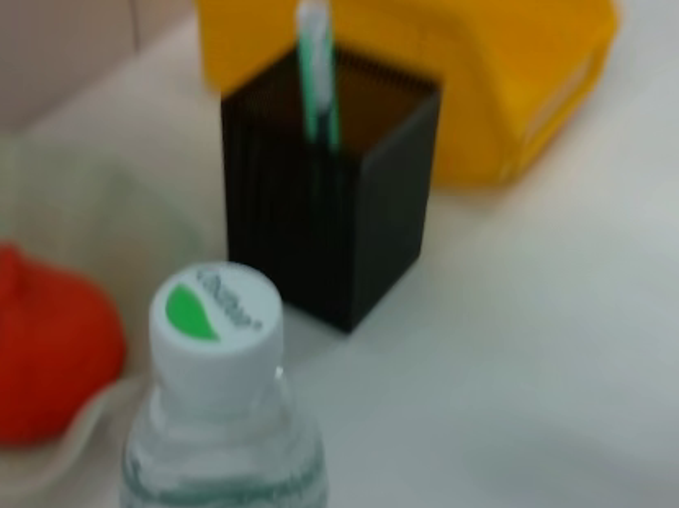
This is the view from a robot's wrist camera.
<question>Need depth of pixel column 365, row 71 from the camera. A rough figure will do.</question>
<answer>In camera coordinates, pixel column 365, row 71 has a depth of 18 in.</answer>
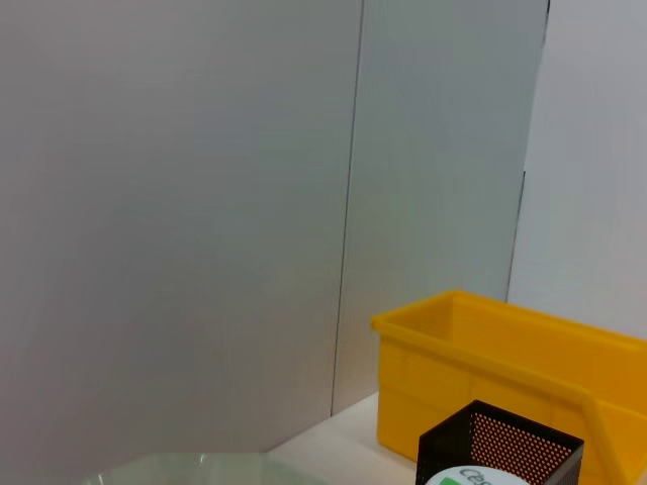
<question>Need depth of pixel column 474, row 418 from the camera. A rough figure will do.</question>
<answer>In camera coordinates, pixel column 474, row 418 has a depth of 16 in.</answer>
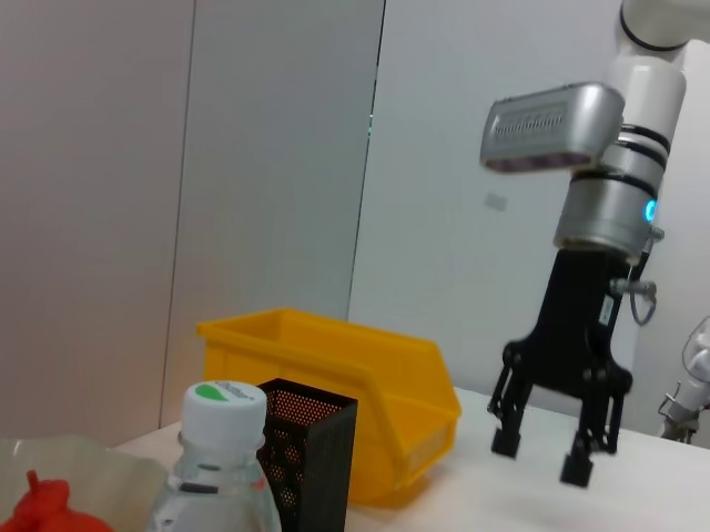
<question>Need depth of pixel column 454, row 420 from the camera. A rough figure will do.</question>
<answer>In camera coordinates, pixel column 454, row 420 has a depth of 25 in.</answer>
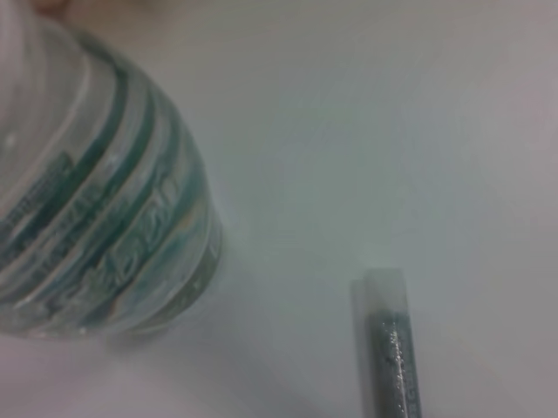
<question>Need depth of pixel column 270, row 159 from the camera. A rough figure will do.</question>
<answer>In camera coordinates, pixel column 270, row 159 has a depth of 9 in.</answer>
